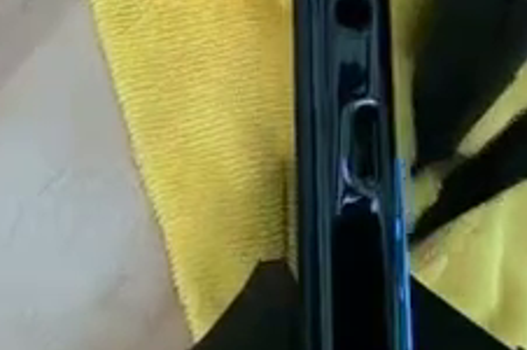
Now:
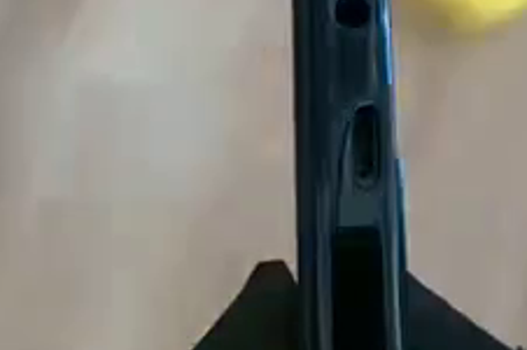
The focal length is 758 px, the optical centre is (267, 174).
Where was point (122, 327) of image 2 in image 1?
out of view
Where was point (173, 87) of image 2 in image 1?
out of view
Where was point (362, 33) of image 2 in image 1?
moved
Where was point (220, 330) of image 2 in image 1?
on the gripper
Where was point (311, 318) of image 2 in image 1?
on the gripper
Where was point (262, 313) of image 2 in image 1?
on the gripper
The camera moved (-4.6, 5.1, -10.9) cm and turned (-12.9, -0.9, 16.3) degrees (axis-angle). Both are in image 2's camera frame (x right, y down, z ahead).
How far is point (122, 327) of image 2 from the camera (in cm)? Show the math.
Match in image 1: out of view, so can't triangulate
Depth: about 31.6 cm
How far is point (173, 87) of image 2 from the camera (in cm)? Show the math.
Match in image 1: out of view, so can't triangulate
Depth: about 32.1 cm
